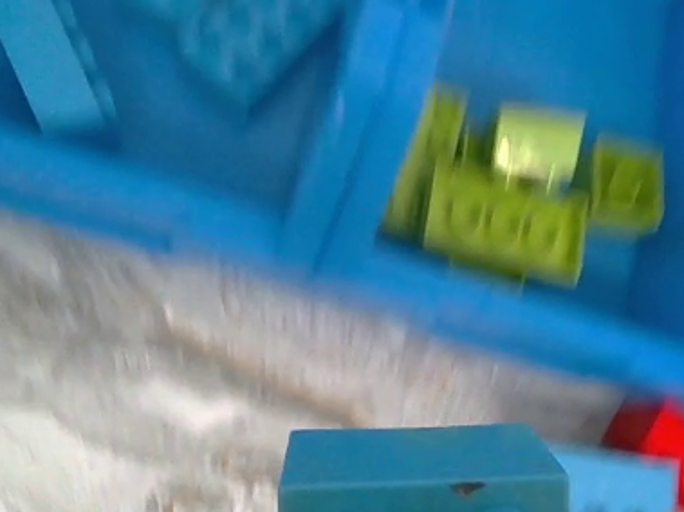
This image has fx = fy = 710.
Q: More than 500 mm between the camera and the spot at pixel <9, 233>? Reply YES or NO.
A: NO
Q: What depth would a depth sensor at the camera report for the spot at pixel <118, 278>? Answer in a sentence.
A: The spot at pixel <118, 278> lies at roughly 261 mm from the camera.
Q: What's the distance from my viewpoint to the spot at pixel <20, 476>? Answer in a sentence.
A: The camera is separated from the spot at pixel <20, 476> by 237 mm.
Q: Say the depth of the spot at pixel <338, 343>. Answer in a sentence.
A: The estimated depth of the spot at pixel <338, 343> from the camera is 270 mm.
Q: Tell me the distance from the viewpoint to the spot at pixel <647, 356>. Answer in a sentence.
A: The range from the camera to the spot at pixel <647, 356> is 234 mm.
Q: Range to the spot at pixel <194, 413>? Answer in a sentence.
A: Seen from the camera, the spot at pixel <194, 413> lies at a depth of 253 mm.
